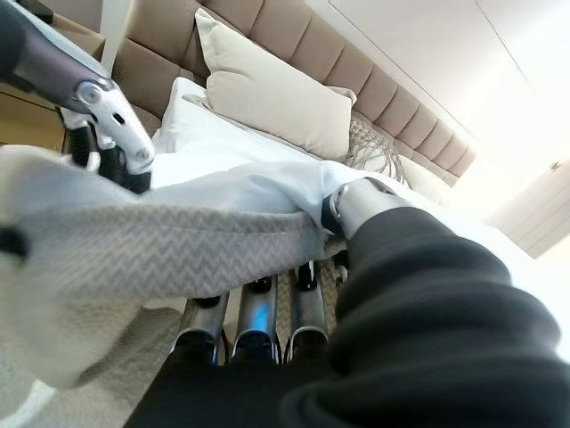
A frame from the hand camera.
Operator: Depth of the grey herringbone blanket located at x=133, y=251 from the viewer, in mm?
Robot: Around 85 millimeters.
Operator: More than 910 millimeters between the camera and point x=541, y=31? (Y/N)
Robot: Y.
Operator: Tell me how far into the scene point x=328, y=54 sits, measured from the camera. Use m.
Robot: Around 1.119 meters.
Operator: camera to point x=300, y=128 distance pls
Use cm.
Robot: Around 93.1 centimeters.
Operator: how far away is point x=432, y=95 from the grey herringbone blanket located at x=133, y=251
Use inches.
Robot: Around 72.2 inches.
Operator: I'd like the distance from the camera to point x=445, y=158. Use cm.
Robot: Around 165.8 centimeters.
